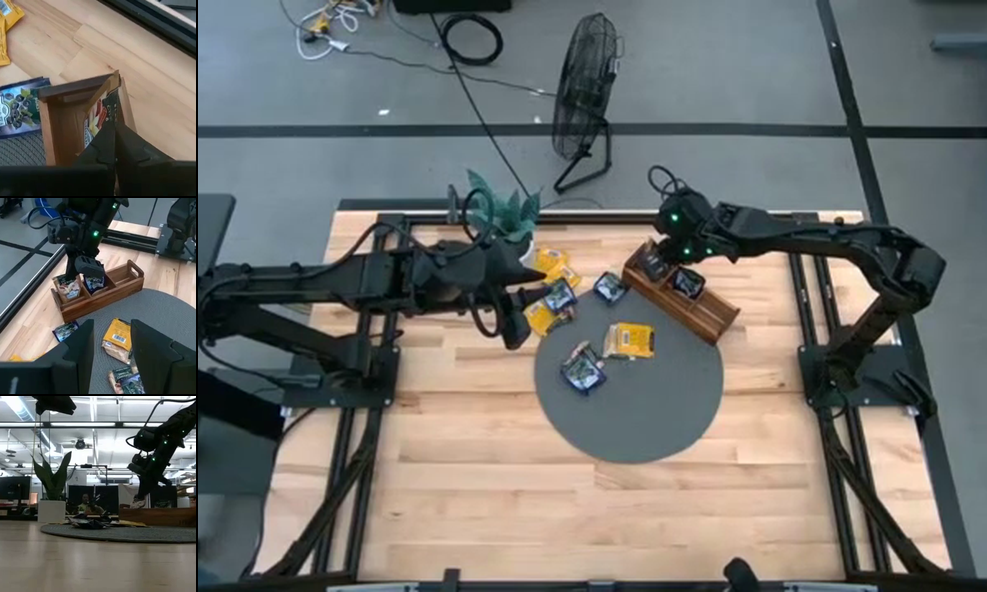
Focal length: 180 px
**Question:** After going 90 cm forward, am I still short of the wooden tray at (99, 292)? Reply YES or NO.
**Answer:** NO

